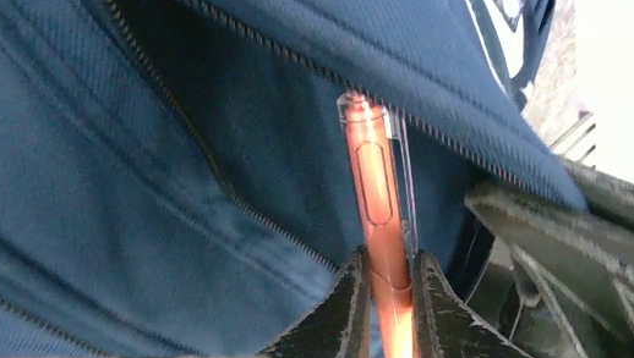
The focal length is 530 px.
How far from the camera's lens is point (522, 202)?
120 mm

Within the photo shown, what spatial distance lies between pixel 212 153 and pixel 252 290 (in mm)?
42

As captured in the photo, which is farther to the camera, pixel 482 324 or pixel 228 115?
pixel 228 115

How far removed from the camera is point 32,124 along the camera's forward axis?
0.110 metres

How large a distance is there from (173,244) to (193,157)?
0.022 metres

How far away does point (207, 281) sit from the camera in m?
0.144

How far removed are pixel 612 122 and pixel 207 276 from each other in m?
0.601

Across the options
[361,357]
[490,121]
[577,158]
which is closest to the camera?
[361,357]

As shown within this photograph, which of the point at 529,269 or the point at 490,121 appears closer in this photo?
the point at 490,121

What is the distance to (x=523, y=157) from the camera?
0.104 m

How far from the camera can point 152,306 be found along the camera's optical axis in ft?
0.447

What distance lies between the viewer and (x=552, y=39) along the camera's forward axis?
0.513 meters

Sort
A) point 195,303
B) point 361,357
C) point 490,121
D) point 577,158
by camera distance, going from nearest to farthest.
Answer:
point 361,357
point 490,121
point 195,303
point 577,158

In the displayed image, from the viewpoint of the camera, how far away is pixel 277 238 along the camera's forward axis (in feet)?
0.519

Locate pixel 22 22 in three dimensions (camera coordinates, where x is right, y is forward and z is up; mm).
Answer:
(-50, 101, 27)

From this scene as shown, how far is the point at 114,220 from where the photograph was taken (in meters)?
0.126

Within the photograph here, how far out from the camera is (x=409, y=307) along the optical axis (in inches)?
3.84

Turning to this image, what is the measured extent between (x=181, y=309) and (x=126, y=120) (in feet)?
0.168

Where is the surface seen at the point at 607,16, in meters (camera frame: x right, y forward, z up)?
(0.316, 0.539, 0.179)

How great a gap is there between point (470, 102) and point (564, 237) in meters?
0.040

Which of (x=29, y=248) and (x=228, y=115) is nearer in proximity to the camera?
(x=29, y=248)

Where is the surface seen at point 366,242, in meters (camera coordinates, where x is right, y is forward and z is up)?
(0.013, 0.135, -0.016)

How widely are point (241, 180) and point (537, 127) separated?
463 mm
